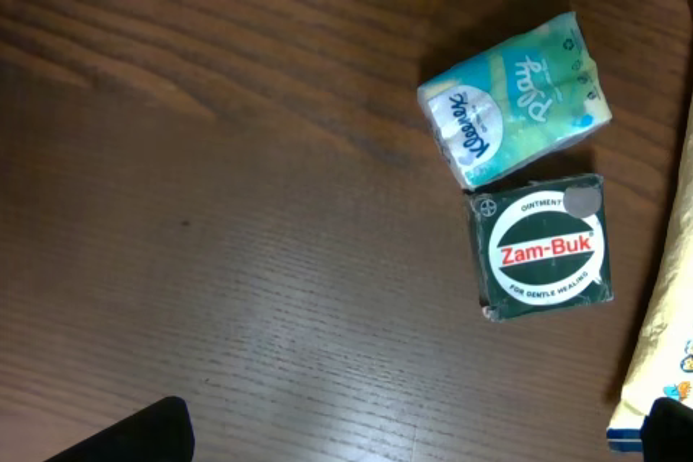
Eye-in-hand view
Question: Is the green packet near (514, 106)'s width bigger than 2.1 centimetres? True or false?
Answer: True

Question: Give the true size of the green packet near (514, 106) along its longest axis. (Unit: cm) Leave out the unit.
Answer: 7.6

